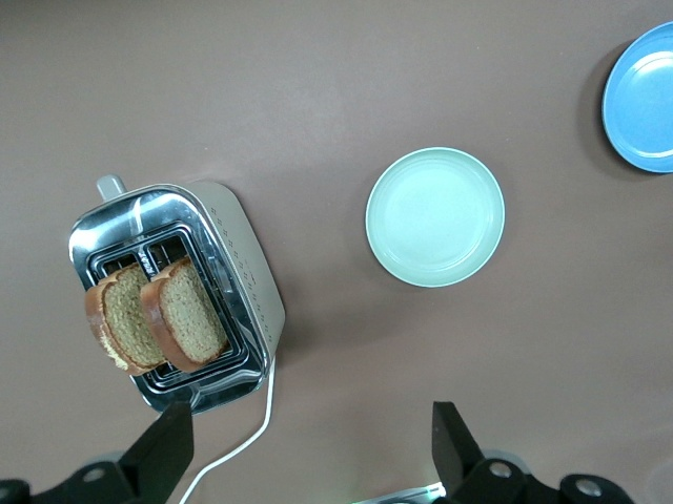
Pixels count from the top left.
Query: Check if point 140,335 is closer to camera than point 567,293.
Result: Yes.
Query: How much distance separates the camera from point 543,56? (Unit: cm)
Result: 56
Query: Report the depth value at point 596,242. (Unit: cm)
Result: 61
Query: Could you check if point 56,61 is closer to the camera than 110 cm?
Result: Yes.
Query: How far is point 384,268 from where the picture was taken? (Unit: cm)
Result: 61
